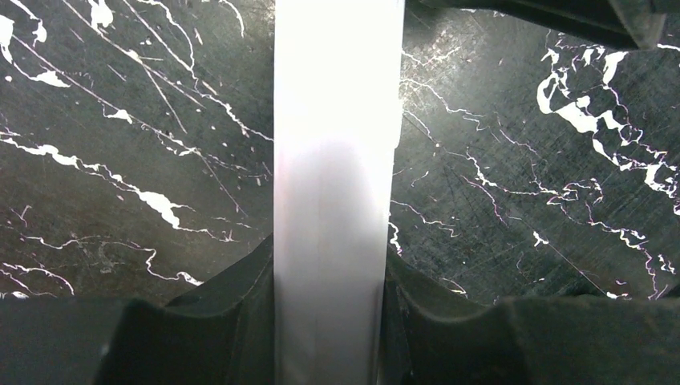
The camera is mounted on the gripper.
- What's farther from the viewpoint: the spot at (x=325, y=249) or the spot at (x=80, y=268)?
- The spot at (x=80, y=268)
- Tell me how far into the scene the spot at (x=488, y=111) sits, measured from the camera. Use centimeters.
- 19.7 cm
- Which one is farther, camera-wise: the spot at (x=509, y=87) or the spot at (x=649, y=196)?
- The spot at (x=649, y=196)
